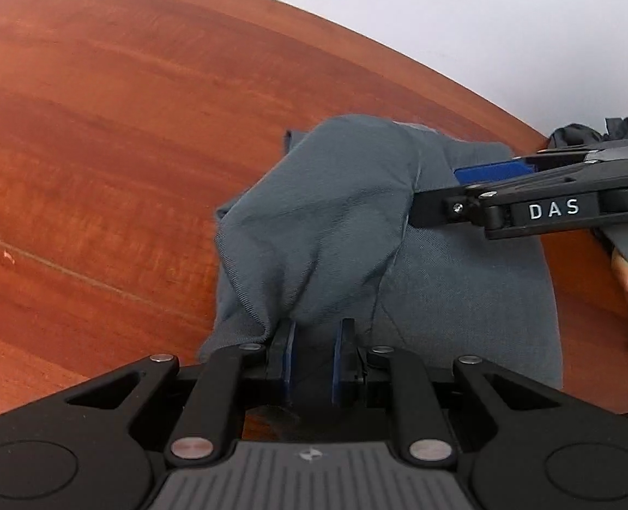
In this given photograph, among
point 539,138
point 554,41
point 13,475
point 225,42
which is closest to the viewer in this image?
point 13,475

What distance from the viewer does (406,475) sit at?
2.16 inches

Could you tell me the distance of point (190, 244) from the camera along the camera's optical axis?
25.6cm

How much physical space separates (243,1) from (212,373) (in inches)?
20.55

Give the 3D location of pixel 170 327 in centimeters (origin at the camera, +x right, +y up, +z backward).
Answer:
(-8.3, -4.3, -22.3)

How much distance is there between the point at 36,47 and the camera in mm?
286

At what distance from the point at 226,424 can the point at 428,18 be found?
1.940 feet

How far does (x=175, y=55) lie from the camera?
350mm

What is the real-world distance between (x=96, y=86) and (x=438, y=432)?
0.355m

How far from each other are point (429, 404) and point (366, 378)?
0.088 feet

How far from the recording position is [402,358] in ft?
0.330

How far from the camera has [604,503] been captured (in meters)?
0.040

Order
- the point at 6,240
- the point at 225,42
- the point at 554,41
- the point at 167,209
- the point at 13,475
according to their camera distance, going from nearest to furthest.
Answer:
the point at 13,475
the point at 6,240
the point at 167,209
the point at 225,42
the point at 554,41

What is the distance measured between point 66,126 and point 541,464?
33.7 centimetres

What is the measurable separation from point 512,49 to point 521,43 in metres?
0.019

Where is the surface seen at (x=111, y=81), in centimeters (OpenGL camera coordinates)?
(-17.8, 15.1, -30.1)

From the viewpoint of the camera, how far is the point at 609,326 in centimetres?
41.2

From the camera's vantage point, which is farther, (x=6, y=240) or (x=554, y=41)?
(x=554, y=41)

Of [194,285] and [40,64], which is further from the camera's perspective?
[40,64]

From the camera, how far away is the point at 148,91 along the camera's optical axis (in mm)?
311

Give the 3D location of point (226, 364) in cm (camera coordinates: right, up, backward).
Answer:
(-2.1, -2.6, -9.4)

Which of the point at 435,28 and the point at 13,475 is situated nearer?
the point at 13,475

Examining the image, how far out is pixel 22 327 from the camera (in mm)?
183
